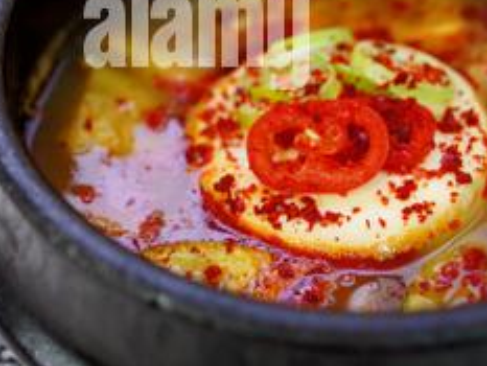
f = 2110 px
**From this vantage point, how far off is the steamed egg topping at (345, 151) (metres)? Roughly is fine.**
0.36 m

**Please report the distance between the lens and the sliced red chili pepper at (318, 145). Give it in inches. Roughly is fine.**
14 in

